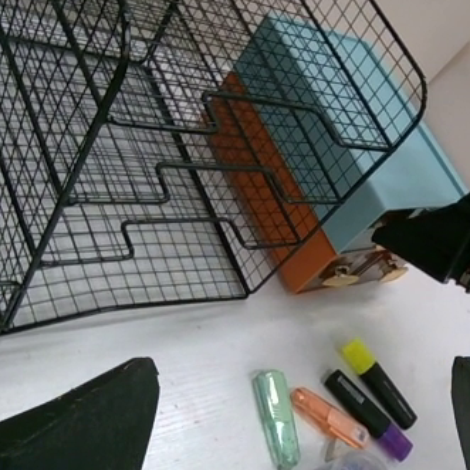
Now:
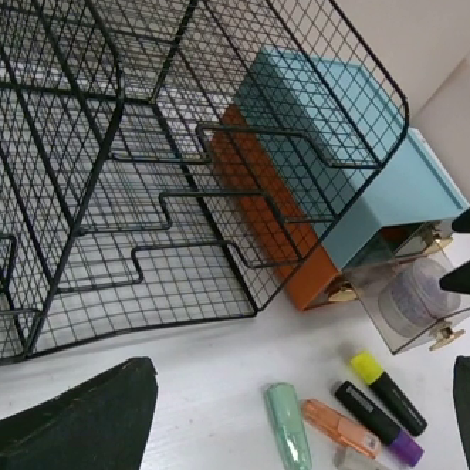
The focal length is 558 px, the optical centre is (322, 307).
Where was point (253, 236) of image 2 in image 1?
[248, 214]
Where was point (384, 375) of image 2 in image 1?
[375, 366]
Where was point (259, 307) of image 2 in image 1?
[251, 289]
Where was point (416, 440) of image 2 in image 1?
[405, 434]
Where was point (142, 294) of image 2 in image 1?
[130, 270]
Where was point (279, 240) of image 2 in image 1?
[276, 220]
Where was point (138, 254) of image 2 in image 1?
[128, 228]
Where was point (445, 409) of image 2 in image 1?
[434, 402]
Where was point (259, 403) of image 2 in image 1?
[247, 391]
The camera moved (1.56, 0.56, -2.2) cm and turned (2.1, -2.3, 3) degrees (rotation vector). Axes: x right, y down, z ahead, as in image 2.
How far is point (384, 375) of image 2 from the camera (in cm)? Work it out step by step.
Same point in image 1: (375, 366)
Lens distortion: small
Corrected for the turn = (375, 366) rotated by (-2.1, 2.3, -3) degrees = (402, 384)
Shift in x = 402 − 384 = 18 px
Pixels from centre = 402 − 322 = 80 px
Depth = (focal length × move right − pixels from centre × move ahead) / shift = (558 × 1.56 − 80 × (-2.2)) / 18 = (870.48 − (-176)) / 18 = 1046.48 / 18 = 58.1 cm
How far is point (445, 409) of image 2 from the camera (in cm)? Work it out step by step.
Same point in image 1: (434, 402)
Lens distortion: small
Corrected for the turn = (434, 402) rotated by (-2.1, 2.3, -3) degrees = (464, 417)
Shift in x = 464 − 445 = 19 px
Pixels from centre = 464 − 322 = 142 px
Depth = (focal length × move right − pixels from centre × move ahead) / shift = (558 × 1.56 − 142 × (-2.2)) / 19 = (870.48 − (-312.4)) / 19 = 1182.88 / 19 = 62.3 cm
